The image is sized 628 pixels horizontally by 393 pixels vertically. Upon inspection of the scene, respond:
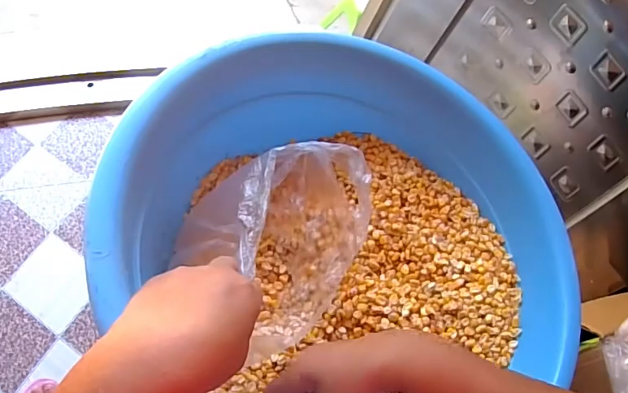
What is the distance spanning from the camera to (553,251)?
19.07 inches

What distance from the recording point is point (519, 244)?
521mm

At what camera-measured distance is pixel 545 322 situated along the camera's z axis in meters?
0.457

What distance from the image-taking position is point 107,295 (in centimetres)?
30.3

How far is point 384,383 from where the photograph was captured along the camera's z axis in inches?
13.38

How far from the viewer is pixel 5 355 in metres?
0.675

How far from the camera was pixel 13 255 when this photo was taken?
2.516ft

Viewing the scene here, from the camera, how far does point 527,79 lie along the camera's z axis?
750 millimetres

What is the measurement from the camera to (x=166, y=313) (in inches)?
10.73
